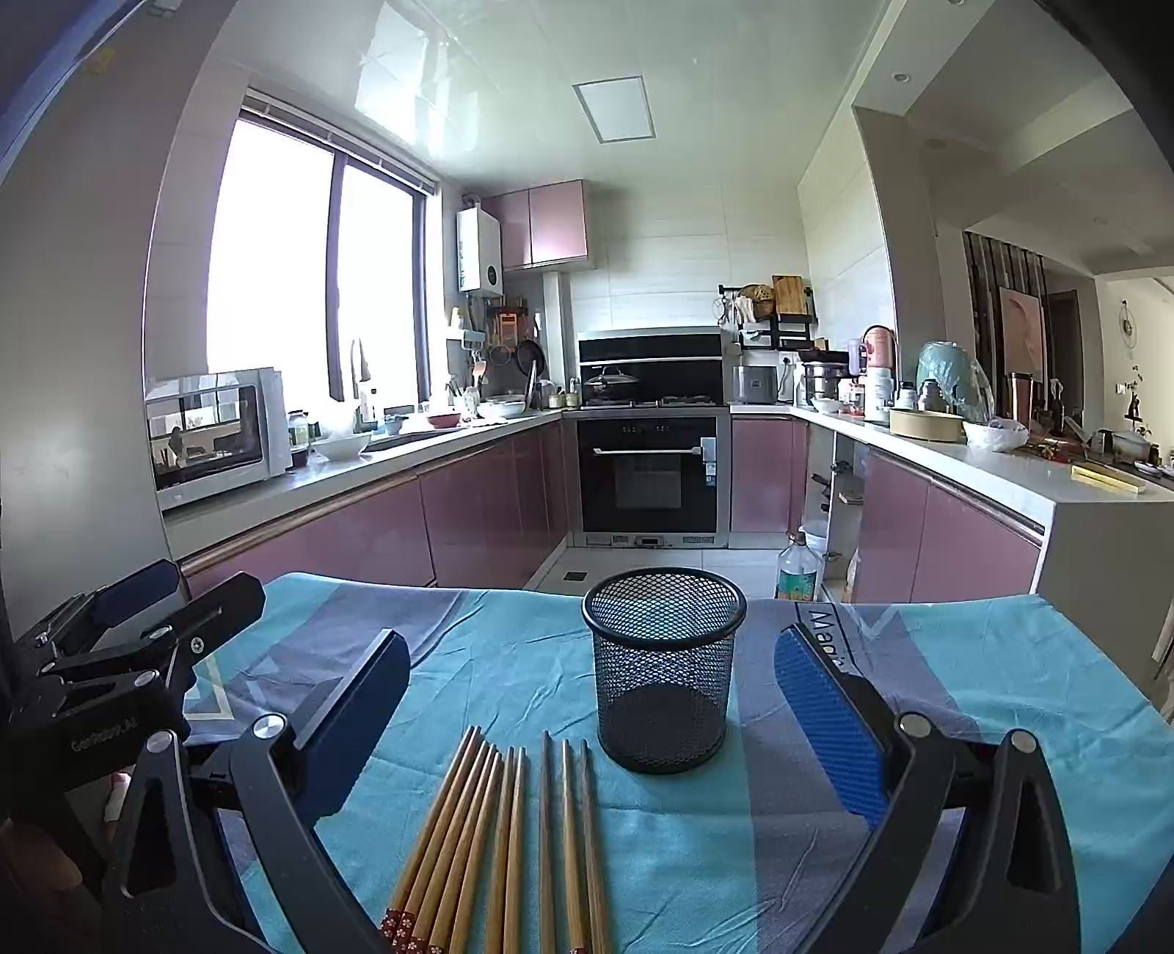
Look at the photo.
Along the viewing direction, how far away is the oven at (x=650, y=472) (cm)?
237.7 cm.
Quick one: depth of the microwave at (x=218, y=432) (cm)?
66.7 cm.
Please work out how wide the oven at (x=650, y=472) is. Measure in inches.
33.8 in.
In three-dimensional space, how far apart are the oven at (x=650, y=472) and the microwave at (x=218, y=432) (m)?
2.015 m.
